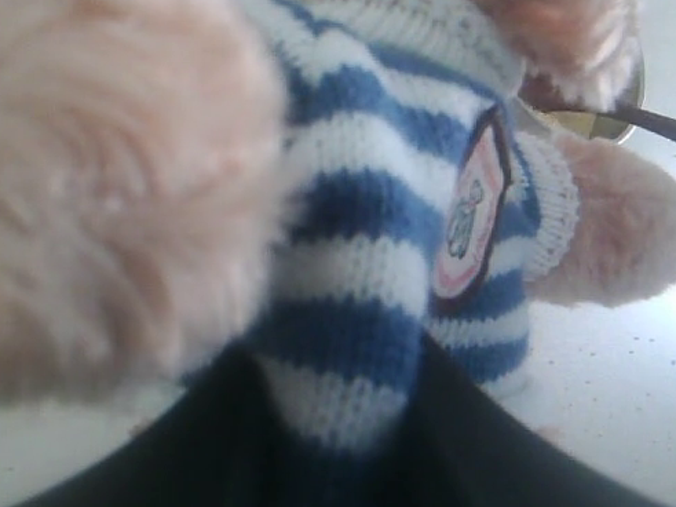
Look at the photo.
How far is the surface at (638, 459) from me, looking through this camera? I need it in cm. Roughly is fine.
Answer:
40
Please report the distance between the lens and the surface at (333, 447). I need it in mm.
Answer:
80
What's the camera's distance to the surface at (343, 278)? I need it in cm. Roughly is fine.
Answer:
8
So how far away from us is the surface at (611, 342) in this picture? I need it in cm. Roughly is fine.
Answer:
41
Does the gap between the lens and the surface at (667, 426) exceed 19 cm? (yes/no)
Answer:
Yes.
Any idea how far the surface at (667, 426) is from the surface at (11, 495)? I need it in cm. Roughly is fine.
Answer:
37
